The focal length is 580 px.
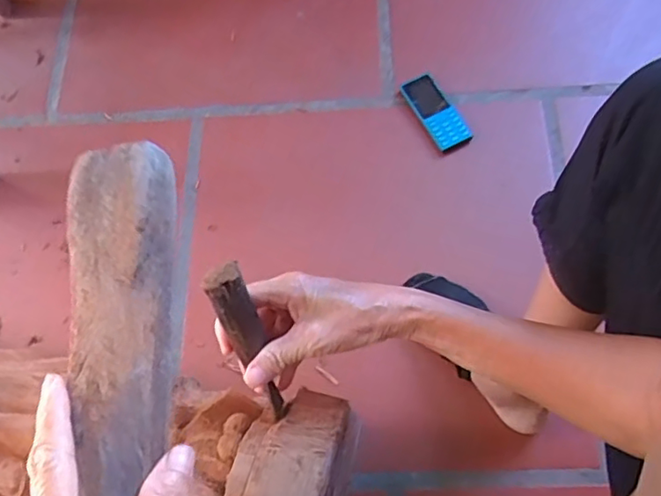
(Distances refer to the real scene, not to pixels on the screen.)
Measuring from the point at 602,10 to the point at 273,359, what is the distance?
0.794 m

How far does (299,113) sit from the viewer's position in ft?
2.825

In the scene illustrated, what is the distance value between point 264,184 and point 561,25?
52.9 centimetres

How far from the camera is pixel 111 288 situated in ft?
0.992

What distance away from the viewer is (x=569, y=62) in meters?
0.914

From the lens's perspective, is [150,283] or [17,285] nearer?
[150,283]

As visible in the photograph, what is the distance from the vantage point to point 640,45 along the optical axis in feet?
2.903

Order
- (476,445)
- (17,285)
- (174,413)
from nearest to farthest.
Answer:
(174,413) < (476,445) < (17,285)

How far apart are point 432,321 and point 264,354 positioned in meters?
0.124

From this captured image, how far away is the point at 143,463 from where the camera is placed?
0.284m

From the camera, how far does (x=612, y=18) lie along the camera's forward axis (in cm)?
87.8

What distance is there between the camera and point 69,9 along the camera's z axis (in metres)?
0.977

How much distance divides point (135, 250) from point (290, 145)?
0.579 metres

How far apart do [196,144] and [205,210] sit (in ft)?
0.327

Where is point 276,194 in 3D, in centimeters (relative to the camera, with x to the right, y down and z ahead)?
(-7.9, -7.9, 86.9)

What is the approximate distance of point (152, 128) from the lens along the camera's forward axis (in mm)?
903

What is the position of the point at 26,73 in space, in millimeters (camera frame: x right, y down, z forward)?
(-487, -281, 957)

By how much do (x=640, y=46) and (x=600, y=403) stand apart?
0.708 meters

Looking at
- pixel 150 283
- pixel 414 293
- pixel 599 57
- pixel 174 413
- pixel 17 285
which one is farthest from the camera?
pixel 599 57

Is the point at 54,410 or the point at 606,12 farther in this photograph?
the point at 606,12

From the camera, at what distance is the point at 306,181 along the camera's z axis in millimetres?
864

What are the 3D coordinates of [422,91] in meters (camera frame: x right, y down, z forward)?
(0.133, -0.226, 0.835)

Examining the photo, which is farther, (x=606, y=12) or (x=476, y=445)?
(x=606, y=12)
